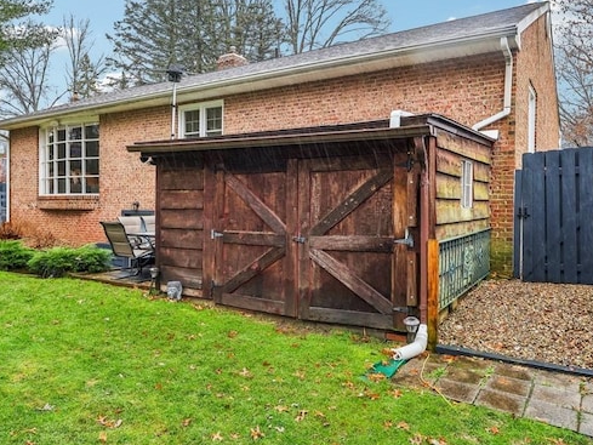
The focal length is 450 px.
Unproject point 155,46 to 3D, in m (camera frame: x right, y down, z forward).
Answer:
(-7.53, -9.41, 23.51)

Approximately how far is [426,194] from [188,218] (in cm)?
329

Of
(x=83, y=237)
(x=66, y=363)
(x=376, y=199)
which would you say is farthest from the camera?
(x=83, y=237)

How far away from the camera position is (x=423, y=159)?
4.45m

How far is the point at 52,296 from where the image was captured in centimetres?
644

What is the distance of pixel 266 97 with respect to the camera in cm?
978

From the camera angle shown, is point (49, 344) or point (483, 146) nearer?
point (49, 344)

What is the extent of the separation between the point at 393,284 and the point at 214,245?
98.2 inches

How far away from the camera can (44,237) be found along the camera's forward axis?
12613 millimetres

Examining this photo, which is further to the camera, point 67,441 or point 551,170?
point 551,170

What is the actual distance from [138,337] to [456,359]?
3.25 m

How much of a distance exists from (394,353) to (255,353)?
132 cm

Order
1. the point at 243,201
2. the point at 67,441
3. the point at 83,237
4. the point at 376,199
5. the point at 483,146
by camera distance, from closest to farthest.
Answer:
1. the point at 67,441
2. the point at 376,199
3. the point at 243,201
4. the point at 483,146
5. the point at 83,237

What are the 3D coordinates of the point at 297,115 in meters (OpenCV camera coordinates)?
(0.02, -2.24, 9.35)

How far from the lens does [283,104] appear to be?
31.3 feet

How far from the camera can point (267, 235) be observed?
5.47 m

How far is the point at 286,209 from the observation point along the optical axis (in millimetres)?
5334

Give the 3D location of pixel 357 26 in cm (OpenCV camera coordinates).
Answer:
(285, -928, 2108)

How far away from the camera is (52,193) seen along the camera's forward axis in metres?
13.3

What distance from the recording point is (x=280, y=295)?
17.8 ft

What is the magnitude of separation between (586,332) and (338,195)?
289cm

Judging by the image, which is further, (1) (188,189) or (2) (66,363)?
(1) (188,189)

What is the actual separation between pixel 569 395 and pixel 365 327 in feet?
6.44
